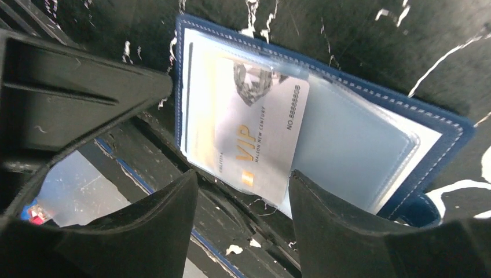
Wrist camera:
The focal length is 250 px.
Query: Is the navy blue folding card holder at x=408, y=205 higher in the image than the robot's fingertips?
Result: no
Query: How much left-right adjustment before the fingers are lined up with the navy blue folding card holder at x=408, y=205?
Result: right 8.7 cm
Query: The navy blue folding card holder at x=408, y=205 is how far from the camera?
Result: ~13.1 cm
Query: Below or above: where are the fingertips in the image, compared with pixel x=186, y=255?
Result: above
